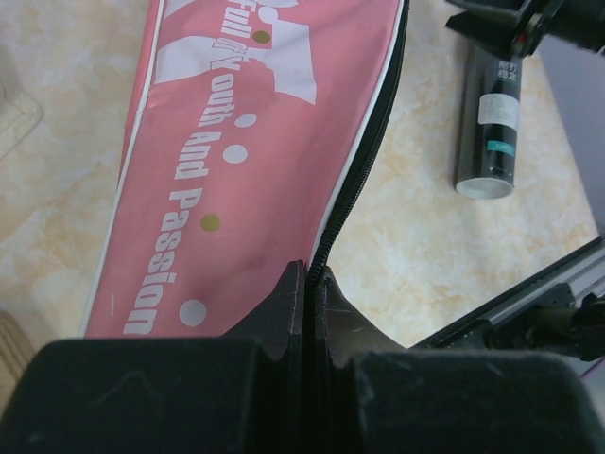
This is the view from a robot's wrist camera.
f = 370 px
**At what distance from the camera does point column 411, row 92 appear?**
about 0.480 meters

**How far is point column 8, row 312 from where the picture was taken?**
about 0.267 meters

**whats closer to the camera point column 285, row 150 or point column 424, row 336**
point column 285, row 150

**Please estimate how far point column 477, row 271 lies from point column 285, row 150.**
about 0.386 meters

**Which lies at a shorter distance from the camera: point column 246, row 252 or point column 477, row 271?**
point column 246, row 252

